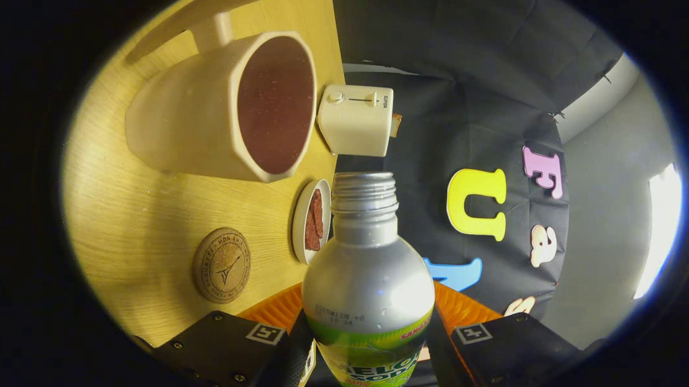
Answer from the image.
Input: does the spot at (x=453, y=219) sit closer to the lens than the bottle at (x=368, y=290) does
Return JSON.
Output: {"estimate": false}
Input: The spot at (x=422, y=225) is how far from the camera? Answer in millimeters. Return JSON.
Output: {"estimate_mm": 709}
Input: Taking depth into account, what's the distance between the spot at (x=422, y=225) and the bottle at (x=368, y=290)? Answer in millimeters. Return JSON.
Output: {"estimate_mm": 695}
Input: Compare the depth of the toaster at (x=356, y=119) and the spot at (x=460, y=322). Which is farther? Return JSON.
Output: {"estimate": "toaster at (x=356, y=119)"}
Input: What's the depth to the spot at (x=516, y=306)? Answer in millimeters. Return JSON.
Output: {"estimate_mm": 586}
